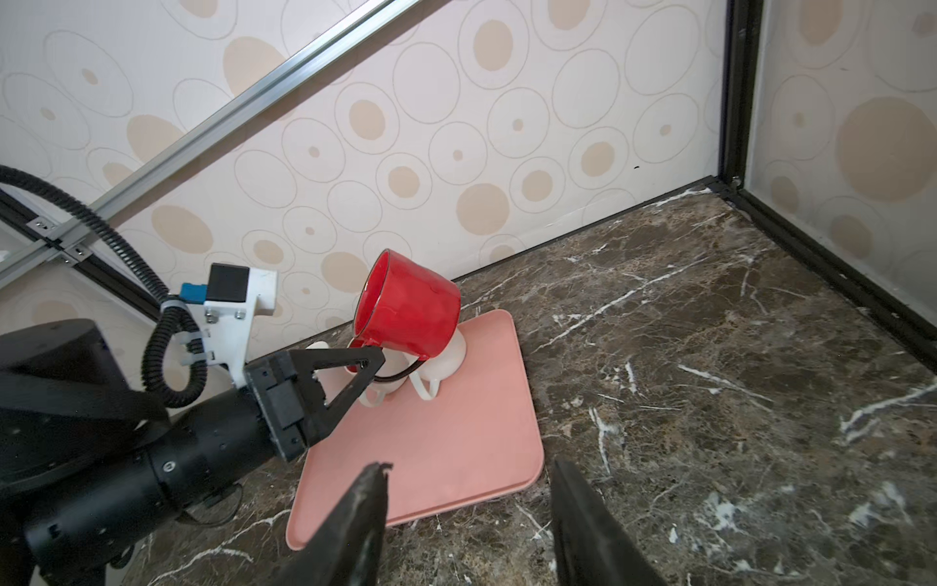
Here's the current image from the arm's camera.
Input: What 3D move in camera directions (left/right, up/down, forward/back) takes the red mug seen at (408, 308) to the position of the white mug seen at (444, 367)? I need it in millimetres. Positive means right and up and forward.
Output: [17, -97, 213]
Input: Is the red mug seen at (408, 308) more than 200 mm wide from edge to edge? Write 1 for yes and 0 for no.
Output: 0
